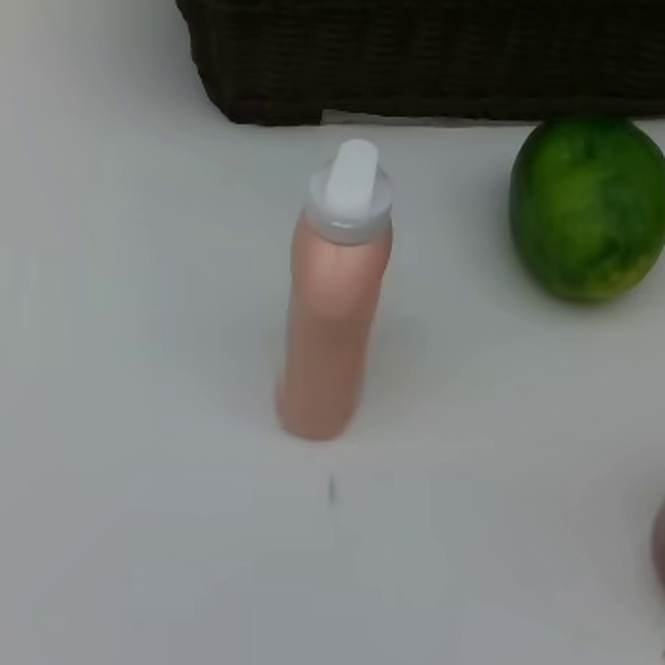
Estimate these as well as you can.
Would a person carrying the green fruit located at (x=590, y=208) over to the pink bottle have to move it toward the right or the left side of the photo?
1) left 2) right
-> 1
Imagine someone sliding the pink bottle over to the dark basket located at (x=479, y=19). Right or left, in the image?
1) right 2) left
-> 1
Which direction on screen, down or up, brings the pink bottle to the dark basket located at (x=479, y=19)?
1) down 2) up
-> 2
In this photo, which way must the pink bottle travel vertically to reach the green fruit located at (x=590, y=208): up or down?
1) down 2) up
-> 2
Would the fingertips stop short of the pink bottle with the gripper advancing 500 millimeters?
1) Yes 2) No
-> 2
